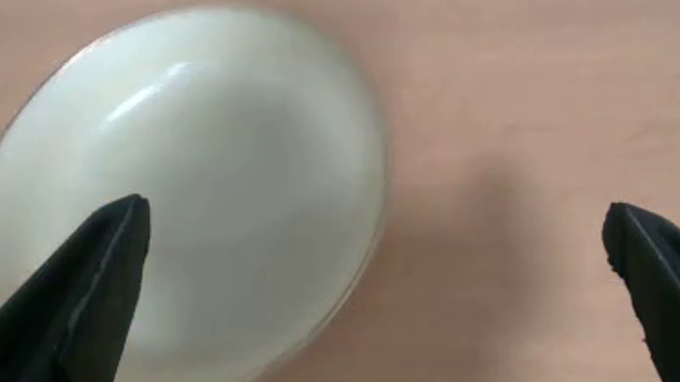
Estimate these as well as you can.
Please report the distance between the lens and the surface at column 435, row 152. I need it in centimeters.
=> 20.9cm
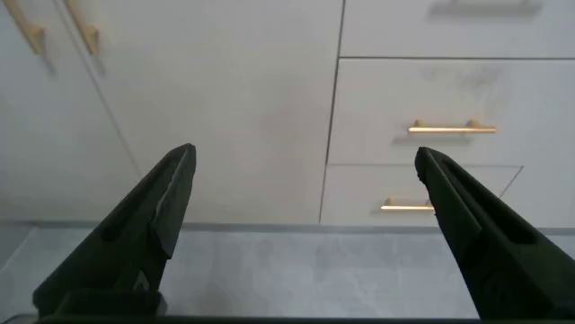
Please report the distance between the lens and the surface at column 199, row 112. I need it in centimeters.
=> 55.4cm
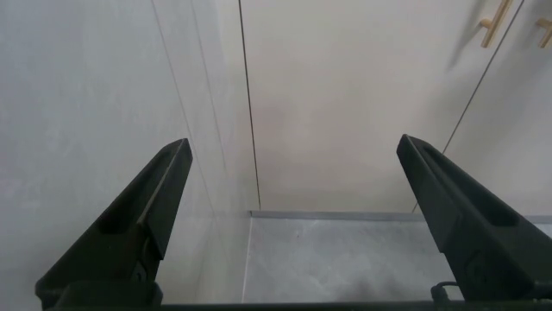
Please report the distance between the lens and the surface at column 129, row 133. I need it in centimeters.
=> 18.0cm
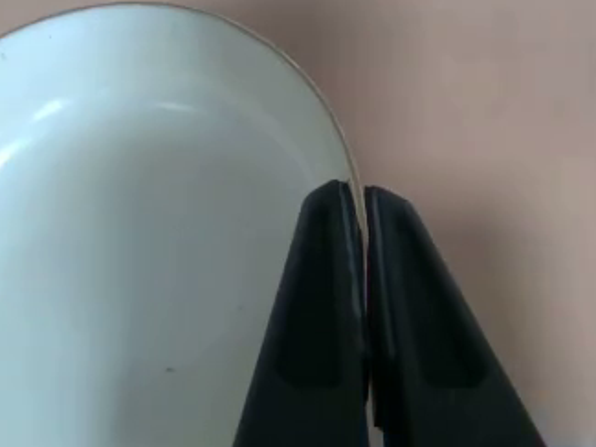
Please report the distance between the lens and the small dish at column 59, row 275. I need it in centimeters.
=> 16.0cm
